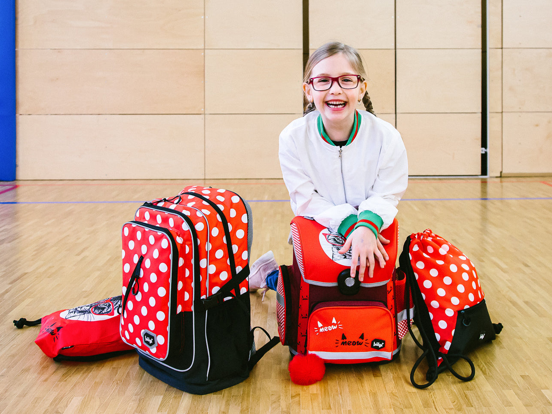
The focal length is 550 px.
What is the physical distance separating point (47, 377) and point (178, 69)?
4.58m

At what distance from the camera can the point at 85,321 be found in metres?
1.60

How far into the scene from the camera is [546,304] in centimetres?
197

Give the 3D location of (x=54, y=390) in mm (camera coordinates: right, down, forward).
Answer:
(-568, 472, 1421)

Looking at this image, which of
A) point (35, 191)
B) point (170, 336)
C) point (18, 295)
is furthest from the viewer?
point (35, 191)

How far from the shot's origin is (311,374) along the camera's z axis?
56.6 inches

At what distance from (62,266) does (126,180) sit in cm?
328

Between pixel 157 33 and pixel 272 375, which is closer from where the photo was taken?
pixel 272 375

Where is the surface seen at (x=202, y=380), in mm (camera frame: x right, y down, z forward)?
(-189, 444, 1406)

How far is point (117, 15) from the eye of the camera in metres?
5.60

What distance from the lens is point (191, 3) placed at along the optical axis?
18.4ft

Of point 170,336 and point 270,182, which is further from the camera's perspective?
point 270,182

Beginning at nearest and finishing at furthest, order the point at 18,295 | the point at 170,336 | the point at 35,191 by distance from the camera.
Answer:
the point at 170,336, the point at 18,295, the point at 35,191

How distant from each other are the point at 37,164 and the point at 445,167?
4286mm

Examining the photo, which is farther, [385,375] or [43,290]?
[43,290]

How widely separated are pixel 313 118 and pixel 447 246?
0.57m

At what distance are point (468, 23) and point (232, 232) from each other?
5025 millimetres

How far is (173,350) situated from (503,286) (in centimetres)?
141

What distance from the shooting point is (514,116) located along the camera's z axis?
18.5 feet

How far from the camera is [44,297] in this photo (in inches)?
83.3

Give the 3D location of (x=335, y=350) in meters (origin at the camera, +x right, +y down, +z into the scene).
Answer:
(0.16, 0.39, 1.48)

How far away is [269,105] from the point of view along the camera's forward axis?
5.72 m

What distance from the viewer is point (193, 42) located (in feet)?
18.5
